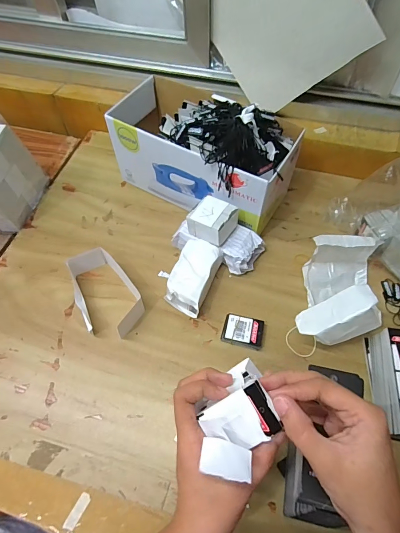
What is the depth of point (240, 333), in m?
0.449
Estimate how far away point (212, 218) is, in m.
0.461
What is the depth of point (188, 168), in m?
0.459
